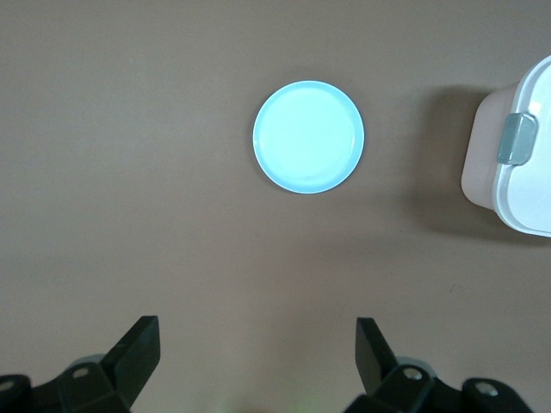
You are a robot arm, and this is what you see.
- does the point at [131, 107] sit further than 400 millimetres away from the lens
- Yes.
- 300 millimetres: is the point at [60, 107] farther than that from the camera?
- Yes.
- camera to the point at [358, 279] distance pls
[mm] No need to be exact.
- 618 millimetres.
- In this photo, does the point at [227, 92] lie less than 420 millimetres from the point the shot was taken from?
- No.
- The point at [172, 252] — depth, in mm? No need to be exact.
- 607 millimetres.
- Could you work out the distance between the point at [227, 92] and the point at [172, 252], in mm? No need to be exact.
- 300 millimetres.
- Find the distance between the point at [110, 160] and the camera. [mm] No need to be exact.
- 580 millimetres.
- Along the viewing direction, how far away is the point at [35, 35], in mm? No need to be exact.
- 547 millimetres.
